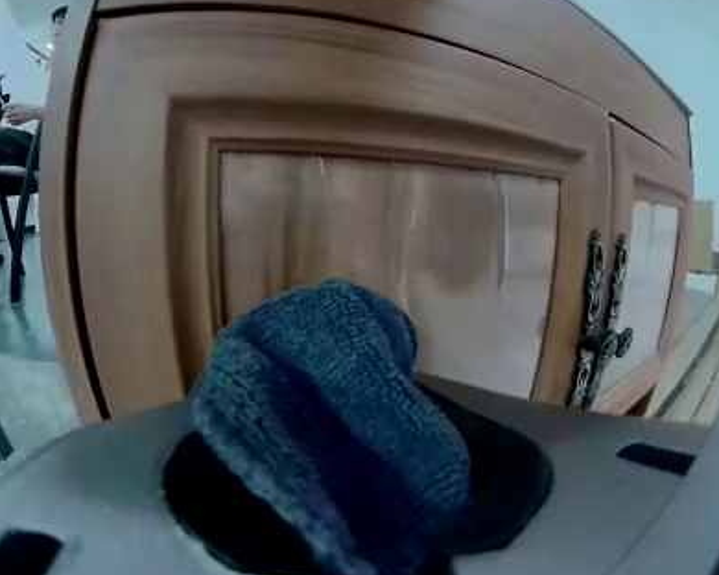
(1) Report the depth value at the ornate metal handles @ x=590, y=301.
Solution: 5.8 in
(2) Does pixel x=544, y=317 sit beyond the 9 in mark from the camera?
Solution: no
(3) is pixel x=100, y=131 behind pixel x=507, y=321 depth-wise
Solution: no
(4) How far away does pixel x=209, y=133 sit from the point where this was shot?
Solution: 3.0 in
(5) Distance to pixel x=570, y=150 exceeds distance to pixel x=166, y=2 by how much?
Solution: 2.7 in
